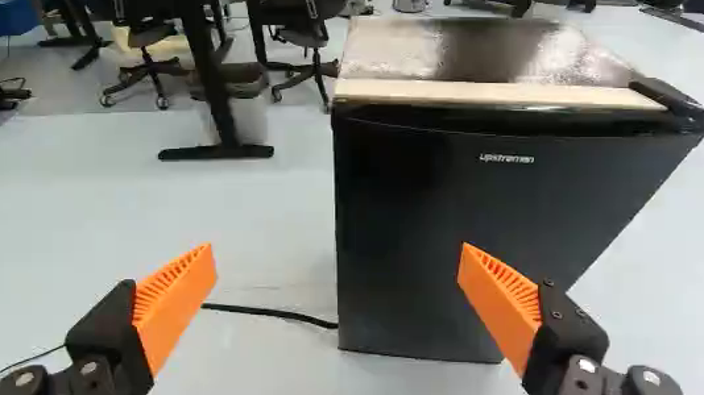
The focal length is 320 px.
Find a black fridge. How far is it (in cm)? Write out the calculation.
Location: (413, 206)
Edge pixels: (333, 190), (659, 187)
Size in the image = √((659 − 333)² + (190 − 187)²) = 326 px
Actual size ≈ 45.8 cm
Distance = focal length × actual size ÷ size in the image = 320 × 45.8 ÷ 326 = 45.0 cm
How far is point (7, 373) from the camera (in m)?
0.807
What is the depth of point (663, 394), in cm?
9.2
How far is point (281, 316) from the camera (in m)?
0.962
